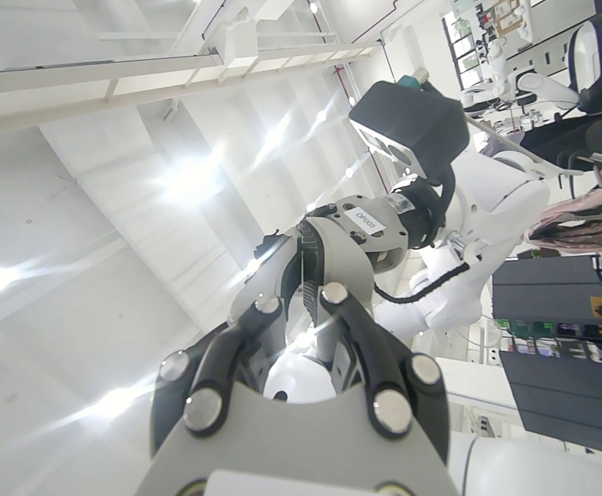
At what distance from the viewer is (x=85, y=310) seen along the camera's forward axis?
12.936ft

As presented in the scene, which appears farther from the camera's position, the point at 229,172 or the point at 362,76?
the point at 362,76

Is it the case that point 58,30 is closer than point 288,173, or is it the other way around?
point 58,30

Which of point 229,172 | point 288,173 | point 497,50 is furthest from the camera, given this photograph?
point 288,173

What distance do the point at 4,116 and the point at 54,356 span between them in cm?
319.4

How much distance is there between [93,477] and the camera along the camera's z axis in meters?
3.754

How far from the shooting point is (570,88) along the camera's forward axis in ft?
6.268

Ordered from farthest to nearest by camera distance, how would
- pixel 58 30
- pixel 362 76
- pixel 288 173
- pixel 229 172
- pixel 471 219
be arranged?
pixel 362 76, pixel 288 173, pixel 229 172, pixel 58 30, pixel 471 219

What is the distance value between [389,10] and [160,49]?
5.550 m

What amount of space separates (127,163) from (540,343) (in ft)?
23.020

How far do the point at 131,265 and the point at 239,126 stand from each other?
3.394 meters

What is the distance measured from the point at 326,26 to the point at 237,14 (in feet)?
11.321

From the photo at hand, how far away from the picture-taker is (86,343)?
3.951 m

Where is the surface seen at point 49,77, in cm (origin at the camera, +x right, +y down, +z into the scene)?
(-279.5, -190.0, 267.4)

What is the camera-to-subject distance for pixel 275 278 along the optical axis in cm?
10.1

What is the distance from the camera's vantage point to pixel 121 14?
347.2 centimetres

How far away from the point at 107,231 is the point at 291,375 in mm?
4905

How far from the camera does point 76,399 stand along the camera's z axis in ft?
12.716

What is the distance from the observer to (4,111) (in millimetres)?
2686

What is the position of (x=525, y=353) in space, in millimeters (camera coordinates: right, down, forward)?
(3405, 1578, 3913)

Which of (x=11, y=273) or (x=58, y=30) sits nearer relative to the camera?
(x=58, y=30)

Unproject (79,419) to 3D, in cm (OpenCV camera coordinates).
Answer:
(-311.4, 238.8, 371.6)

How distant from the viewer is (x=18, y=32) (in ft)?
8.273
